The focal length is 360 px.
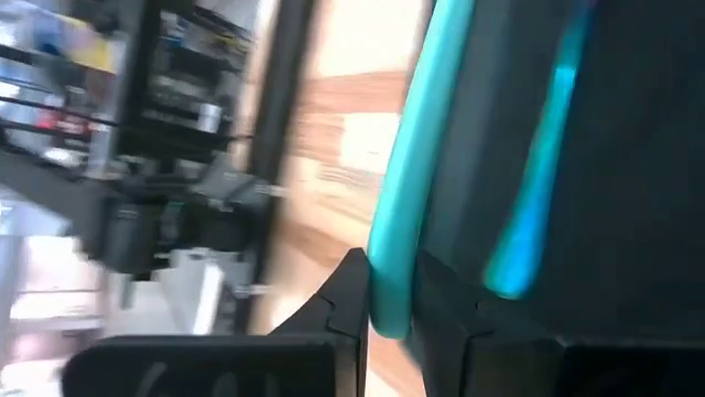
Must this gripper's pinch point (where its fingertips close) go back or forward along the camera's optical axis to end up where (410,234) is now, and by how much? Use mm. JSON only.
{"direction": "back", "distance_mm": 22}

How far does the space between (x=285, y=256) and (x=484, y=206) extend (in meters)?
0.22

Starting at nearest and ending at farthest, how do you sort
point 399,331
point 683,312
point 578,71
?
point 399,331, point 683,312, point 578,71

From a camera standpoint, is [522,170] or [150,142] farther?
[150,142]

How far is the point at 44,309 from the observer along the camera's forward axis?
3.19 metres

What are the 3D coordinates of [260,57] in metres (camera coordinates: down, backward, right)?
(-0.178, -0.444, -0.116)

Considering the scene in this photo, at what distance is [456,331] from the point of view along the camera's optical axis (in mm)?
64

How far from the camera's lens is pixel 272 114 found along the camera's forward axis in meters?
0.39

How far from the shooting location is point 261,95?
41.4cm

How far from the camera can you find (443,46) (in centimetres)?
9.2

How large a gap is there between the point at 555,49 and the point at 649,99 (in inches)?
1.91

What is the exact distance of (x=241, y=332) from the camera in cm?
39.3

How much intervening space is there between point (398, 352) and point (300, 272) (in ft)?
0.44

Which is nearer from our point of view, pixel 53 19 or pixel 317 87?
pixel 317 87

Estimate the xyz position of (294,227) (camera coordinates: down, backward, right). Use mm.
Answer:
(26, -346, -57)

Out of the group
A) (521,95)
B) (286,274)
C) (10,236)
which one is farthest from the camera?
(10,236)

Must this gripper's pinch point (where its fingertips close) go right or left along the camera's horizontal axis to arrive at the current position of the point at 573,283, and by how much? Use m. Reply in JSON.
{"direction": "right", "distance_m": 0.081}

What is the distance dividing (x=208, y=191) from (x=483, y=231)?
30.0cm

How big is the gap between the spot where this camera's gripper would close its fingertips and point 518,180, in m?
0.10

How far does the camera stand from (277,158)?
38.6cm

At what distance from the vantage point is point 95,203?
0.30 meters

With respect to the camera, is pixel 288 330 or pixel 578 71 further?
pixel 578 71

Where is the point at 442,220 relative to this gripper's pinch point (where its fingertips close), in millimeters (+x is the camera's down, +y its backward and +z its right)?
(-8, -95, 40)

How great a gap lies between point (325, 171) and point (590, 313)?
22.4cm

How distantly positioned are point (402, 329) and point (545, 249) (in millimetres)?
102

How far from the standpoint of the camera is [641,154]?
13.5 cm

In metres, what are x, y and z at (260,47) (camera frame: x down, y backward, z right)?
(-0.194, -0.453, -0.119)
